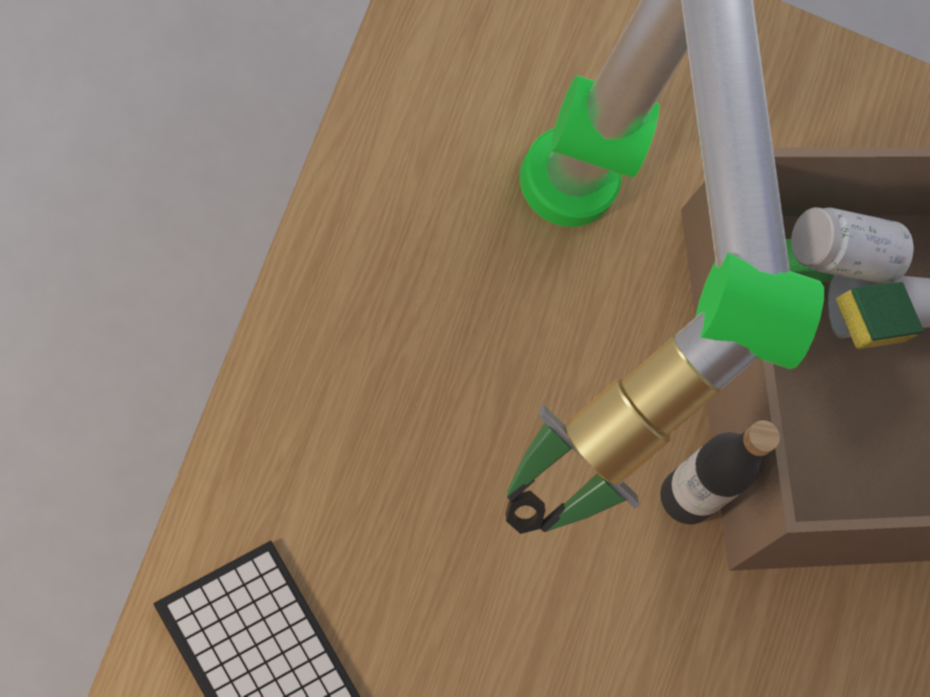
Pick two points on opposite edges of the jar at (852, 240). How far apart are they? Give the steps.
Actual span ≈ 6.5 cm
Edges: (846, 276), (858, 213)
Span in pixels = √((858 - 846)² + (276 - 213)²) = 64 px
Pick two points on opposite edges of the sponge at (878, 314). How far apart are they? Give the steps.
Actual span ≈ 6.4 cm
Edges: (867, 286), (891, 343)
Span in pixels = √((891 - 867)² + (343 - 286)²) = 62 px
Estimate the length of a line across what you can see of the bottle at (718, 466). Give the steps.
Actual span ≈ 5.8 cm
Edges: (703, 445), (739, 493)
Span in pixels = √((739 - 703)² + (493 - 445)²) = 60 px
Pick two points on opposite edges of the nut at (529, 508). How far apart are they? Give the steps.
Actual span ≈ 3.7 cm
Edges: (513, 527), (539, 498)
Span in pixels = √((539 - 513)² + (527 - 498)²) = 39 px
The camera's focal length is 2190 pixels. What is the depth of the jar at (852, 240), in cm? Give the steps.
Depth = focal length · actual span / span in pixels = 2190 · 6.5 / 64 = 222.4 cm
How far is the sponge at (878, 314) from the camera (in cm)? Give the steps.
Depth = focal length · actual span / span in pixels = 2190 · 6.4 / 62 = 226.1 cm
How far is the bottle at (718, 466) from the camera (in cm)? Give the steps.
Depth = focal length · actual span / span in pixels = 2190 · 5.8 / 60 = 211.7 cm
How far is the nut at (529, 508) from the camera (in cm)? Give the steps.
Depth = focal length · actual span / span in pixels = 2190 · 3.7 / 39 = 207.8 cm
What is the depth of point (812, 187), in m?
2.323
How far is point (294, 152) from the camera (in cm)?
297.7
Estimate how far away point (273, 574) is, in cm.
213.6
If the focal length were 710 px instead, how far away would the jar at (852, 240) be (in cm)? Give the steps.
Depth = focal length · actual span / span in pixels = 710 · 6.5 / 64 = 72.1 cm
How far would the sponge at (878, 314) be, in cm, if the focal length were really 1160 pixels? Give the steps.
Depth = focal length · actual span / span in pixels = 1160 · 6.4 / 62 = 119.7 cm
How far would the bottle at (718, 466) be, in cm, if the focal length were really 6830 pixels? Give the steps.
Depth = focal length · actual span / span in pixels = 6830 · 5.8 / 60 = 660.2 cm
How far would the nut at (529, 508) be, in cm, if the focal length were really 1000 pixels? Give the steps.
Depth = focal length · actual span / span in pixels = 1000 · 3.7 / 39 = 94.9 cm
